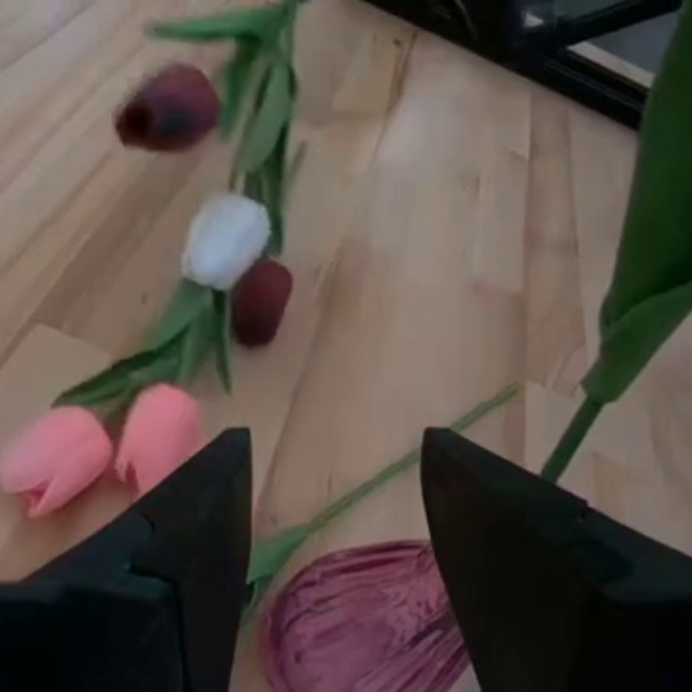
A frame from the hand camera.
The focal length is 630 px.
- If y coordinates were measured upward from the bottom edge of the photo, which of the pink flower at (52, 462) or the white flower at (227, 239) would have the smaller y?
1. the pink flower
2. the white flower
- 1
- In a horizontally flipped print of this photo, which half, right or left, should you tell a friend to check for the white flower at (227, 239)?
1. right
2. left
- 1
- Treated as a south-up map, would the pink flower at (52, 462) lie to the south of the white flower at (227, 239)?
1. no
2. yes
- 1
- Hit the white flower at (227, 239) from its right side, as seen in the image: would it move toward the picture's middle?
1. yes
2. no
- 2
